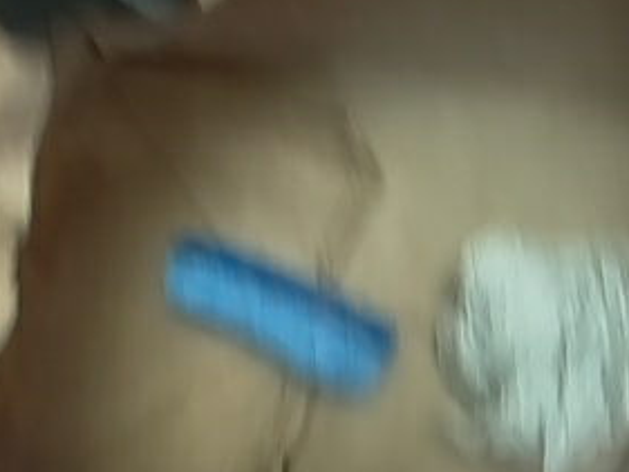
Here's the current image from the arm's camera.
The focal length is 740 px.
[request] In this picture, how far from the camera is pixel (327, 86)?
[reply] The camera is 23.6 centimeters from pixel (327, 86).
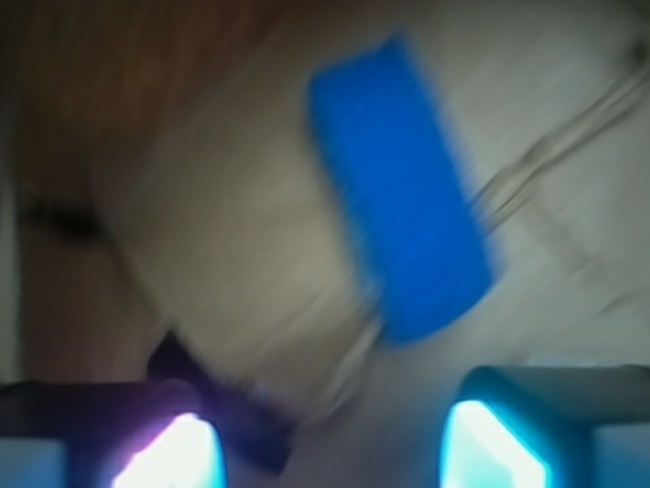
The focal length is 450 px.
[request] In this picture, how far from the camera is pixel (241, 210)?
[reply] The camera is 13.1 centimeters from pixel (241, 210).
